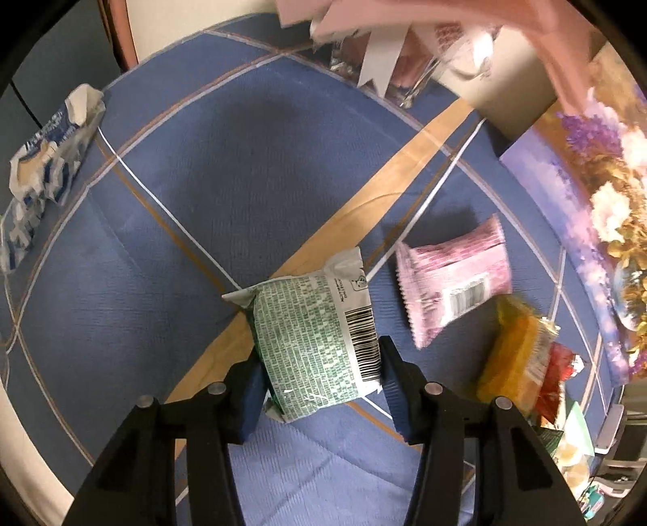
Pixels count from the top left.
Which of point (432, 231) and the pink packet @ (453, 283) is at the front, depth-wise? The pink packet @ (453, 283).
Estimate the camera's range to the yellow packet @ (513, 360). 4.7 in.
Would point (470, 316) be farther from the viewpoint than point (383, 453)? yes
